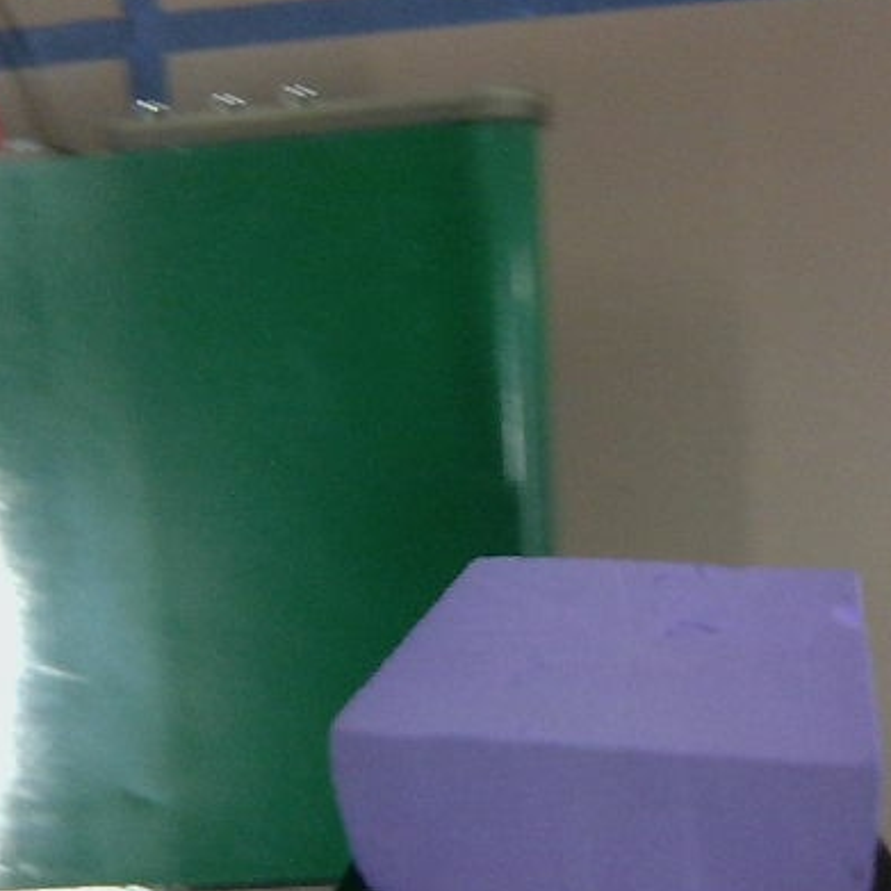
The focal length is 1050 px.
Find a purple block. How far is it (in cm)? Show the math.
Position in the image: (618, 775)
Edge pixels: (336, 790), (880, 790)
Size in pixels = 880 - 336 = 544 px
Real size ≈ 6.3 cm
Depth = focal length * real size / size in pixels = 1050 * 6.3 / 544 = 12.2 cm
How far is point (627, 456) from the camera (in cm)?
27.2
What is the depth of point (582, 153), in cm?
26.0
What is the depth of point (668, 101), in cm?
25.7
